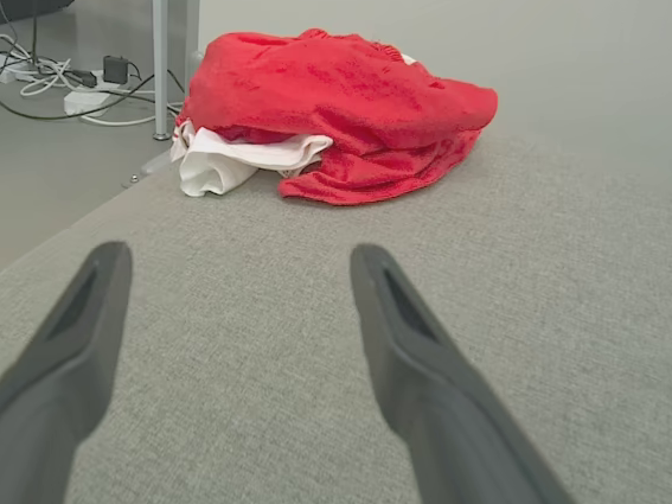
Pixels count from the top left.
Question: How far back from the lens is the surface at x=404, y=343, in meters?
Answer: 0.082 metres

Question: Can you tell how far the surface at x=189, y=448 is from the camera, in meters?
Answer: 0.218 metres

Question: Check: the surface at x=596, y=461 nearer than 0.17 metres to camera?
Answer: no

